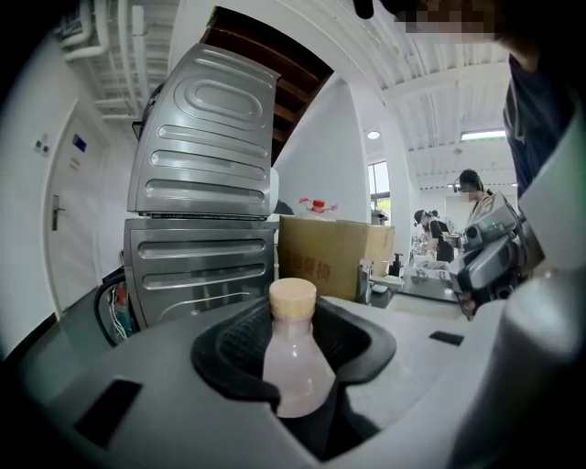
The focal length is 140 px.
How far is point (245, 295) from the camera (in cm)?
47.8
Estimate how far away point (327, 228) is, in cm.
59.7
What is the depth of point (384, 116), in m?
1.36
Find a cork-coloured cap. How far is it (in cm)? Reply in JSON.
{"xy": [291, 297], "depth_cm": 8.5}
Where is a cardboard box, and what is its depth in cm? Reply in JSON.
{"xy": [322, 253], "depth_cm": 61.6}
